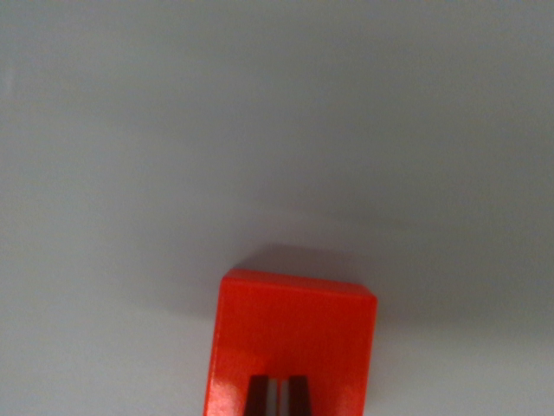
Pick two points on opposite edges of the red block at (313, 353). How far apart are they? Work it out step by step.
Actual size ≈ 4.3 cm
Endpoints: (212, 341), (369, 361)
Size in the image = √((369 - 212)² + (361 - 341)²) = 158 px
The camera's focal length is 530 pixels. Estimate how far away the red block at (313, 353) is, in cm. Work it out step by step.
Depth = focal length · actual size / size in the image = 530 · 4.3 / 158 = 14.4 cm
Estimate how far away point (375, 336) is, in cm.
16.7
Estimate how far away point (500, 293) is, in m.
0.167
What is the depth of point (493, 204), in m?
0.166
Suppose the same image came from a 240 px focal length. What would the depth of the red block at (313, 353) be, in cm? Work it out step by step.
Depth = focal length · actual size / size in the image = 240 · 4.3 / 158 = 6.5 cm
